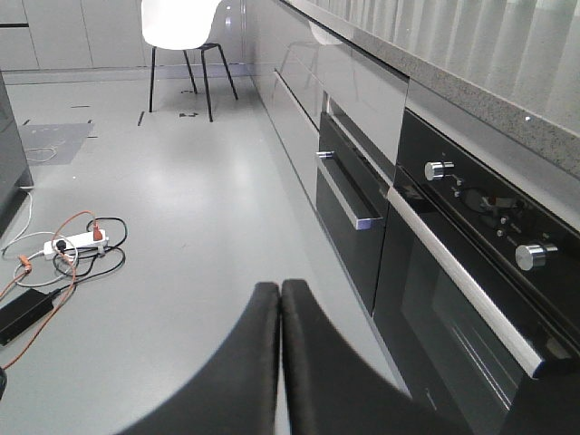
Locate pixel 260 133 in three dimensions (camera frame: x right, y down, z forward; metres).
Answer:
(-0.112, -0.396, 2.707)

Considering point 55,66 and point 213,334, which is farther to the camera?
point 55,66

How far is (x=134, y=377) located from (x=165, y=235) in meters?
0.670

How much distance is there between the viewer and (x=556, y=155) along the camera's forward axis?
48.9cm

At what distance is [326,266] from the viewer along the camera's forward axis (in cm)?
160.4

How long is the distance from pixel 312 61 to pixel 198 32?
4.864 ft

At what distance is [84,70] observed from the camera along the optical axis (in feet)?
11.726

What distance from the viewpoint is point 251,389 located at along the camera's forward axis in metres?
0.069

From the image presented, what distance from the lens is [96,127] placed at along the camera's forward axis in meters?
2.772

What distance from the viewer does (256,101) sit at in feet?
10.565

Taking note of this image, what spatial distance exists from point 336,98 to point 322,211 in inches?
18.55

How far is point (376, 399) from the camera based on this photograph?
6.6 cm

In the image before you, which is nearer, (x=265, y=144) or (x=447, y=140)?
(x=447, y=140)

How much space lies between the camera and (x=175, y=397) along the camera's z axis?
68 millimetres

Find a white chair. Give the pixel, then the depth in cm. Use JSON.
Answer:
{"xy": [182, 22], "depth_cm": 280.6}

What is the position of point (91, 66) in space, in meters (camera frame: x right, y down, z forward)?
(-1.480, -1.051, 3.569)

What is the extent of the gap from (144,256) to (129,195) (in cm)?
49.0

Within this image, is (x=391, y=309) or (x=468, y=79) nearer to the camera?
(x=468, y=79)
